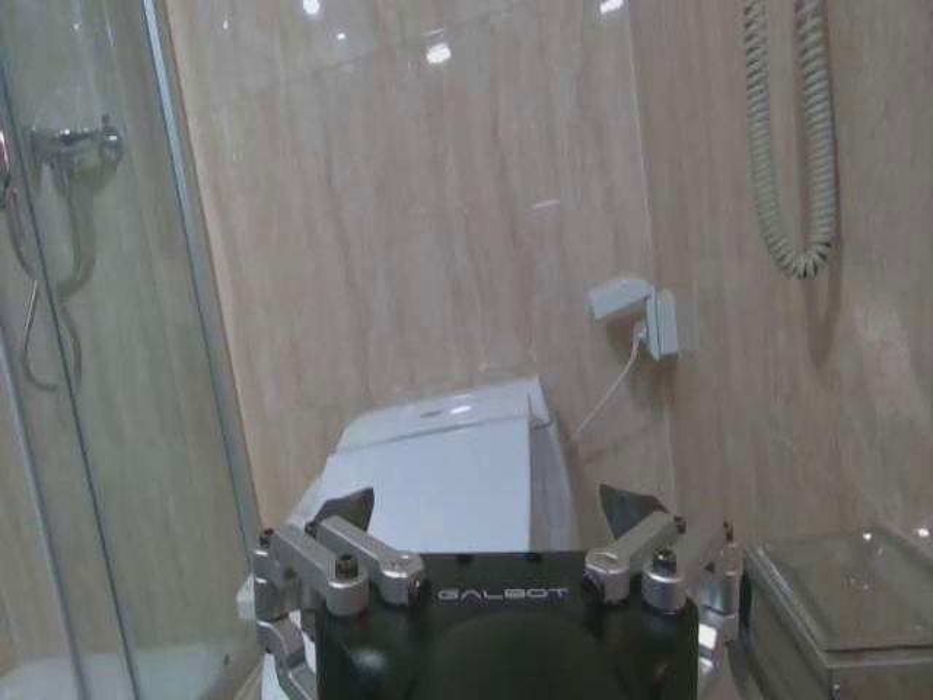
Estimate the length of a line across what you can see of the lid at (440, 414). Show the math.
Physical span ≈ 40.5 cm
Endpoints: (349, 426), (544, 401)
Span in the image = √((544 − 349)² + (426 − 401)²) = 197 px
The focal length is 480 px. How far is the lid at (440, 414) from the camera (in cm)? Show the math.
Distance from the camera = focal length × physical span / span in the image = 480 × 40.5 / 197 = 98.7 cm
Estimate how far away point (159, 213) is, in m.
1.13
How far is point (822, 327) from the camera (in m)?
0.44
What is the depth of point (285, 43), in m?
1.17
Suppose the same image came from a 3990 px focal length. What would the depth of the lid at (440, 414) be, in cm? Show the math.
Distance from the camera = focal length × physical span / span in the image = 3990 × 40.5 / 197 = 820.3 cm
